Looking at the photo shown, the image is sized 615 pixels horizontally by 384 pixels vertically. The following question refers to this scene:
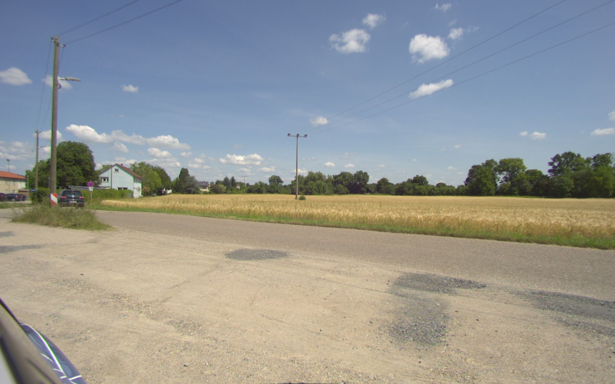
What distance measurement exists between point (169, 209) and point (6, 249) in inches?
591

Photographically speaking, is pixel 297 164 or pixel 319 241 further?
pixel 297 164

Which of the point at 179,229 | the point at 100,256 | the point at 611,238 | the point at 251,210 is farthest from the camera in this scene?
the point at 251,210

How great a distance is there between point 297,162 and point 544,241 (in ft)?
178

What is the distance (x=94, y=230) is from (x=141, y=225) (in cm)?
175

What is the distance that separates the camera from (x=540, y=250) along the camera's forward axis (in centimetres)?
731

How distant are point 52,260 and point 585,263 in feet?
35.0

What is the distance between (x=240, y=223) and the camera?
549 inches

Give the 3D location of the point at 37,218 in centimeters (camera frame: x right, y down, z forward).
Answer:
(-1077, 107, 1297)

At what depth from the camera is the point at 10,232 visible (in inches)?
446

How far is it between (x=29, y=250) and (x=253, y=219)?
8.78 metres

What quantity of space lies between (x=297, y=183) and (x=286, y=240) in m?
52.4

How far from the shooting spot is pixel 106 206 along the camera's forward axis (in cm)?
3112

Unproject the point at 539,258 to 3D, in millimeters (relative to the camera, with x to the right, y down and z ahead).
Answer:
(4871, 1341, 6568)

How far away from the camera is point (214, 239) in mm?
9407

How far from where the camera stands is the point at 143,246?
339 inches

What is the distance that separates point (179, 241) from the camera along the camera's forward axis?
9416 millimetres

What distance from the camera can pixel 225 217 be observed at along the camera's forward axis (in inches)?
664

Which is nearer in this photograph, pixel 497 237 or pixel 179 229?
pixel 497 237

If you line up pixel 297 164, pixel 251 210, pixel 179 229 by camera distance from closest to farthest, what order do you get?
pixel 179 229
pixel 251 210
pixel 297 164

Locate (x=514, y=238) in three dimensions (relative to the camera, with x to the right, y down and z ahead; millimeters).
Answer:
(5894, 1296, 8901)

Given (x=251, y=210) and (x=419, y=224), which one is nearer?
(x=419, y=224)

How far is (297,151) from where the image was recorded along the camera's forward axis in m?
61.7
